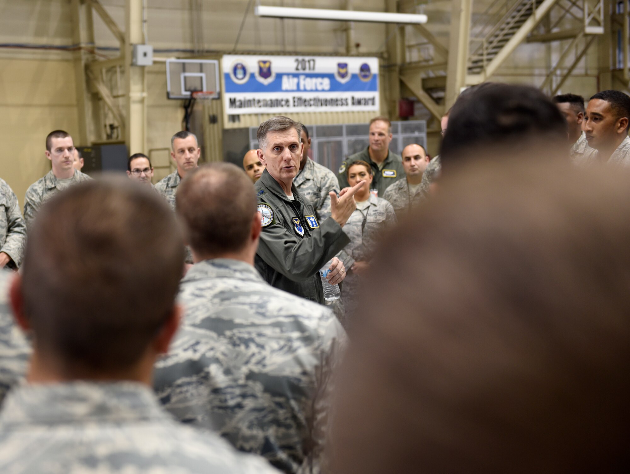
[INFO] lens-to-man in green flight suit at (295,218) distance: 4.09 metres
